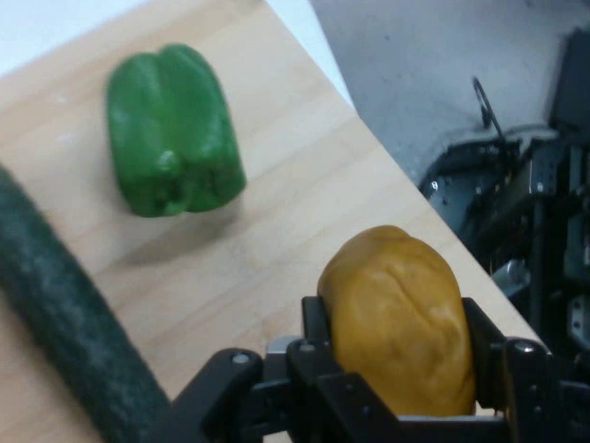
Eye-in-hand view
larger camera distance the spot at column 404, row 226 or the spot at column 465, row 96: the spot at column 465, row 96
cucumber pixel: column 66, row 322
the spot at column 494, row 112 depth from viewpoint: 102.8 centimetres
